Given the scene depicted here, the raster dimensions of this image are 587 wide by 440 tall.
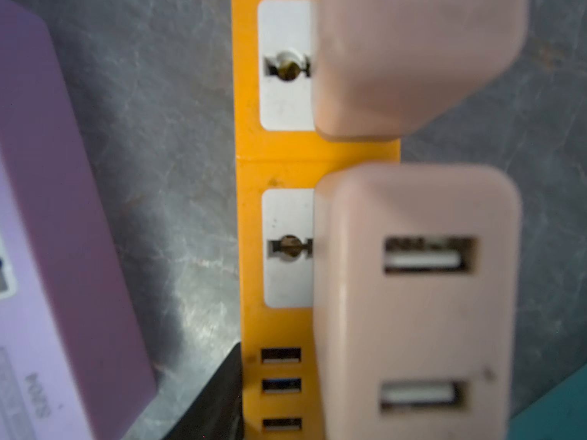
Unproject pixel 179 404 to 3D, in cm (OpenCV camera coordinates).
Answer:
(-5.0, 7.6, 12.3)

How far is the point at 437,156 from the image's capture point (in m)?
0.102

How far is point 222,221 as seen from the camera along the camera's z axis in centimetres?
11.3

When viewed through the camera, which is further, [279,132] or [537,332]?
[537,332]

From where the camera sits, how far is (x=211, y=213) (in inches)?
4.43

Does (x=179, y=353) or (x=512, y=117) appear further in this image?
(x=179, y=353)

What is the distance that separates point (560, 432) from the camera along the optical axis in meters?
0.097

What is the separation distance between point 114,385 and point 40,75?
0.356 feet

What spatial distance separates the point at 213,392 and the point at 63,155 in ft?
0.314

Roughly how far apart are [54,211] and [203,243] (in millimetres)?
48

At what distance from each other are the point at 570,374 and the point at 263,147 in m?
0.161

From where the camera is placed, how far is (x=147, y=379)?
0.391ft

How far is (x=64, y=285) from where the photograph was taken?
93mm

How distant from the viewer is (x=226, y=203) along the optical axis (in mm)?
112

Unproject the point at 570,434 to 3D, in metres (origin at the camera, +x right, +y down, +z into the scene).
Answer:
(0.108, 0.079, 0.094)

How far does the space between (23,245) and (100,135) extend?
0.048 meters

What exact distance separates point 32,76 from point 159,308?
0.301ft

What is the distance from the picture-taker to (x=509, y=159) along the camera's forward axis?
0.100 metres

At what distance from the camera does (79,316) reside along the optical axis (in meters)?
0.096

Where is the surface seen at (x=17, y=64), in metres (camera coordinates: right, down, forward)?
(-0.092, -0.049, 0.094)

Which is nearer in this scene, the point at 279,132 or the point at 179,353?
the point at 279,132
